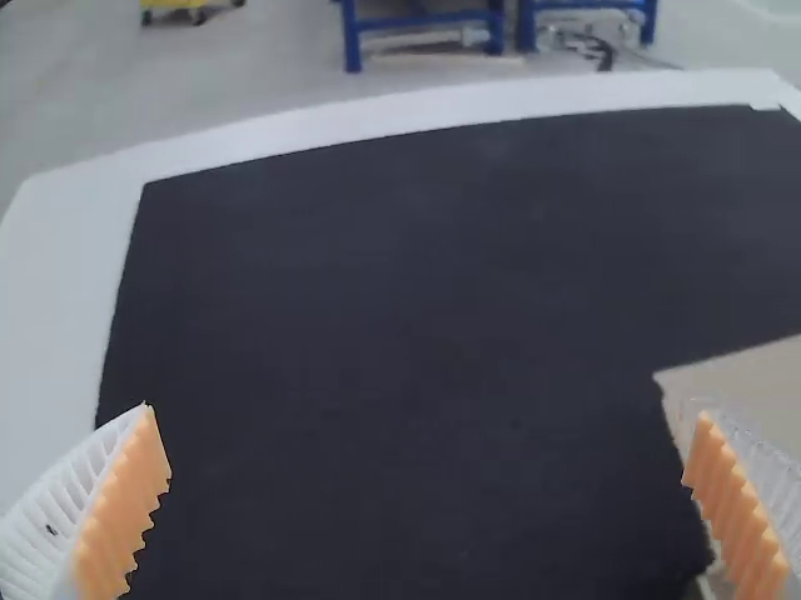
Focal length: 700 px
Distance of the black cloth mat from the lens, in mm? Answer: 598
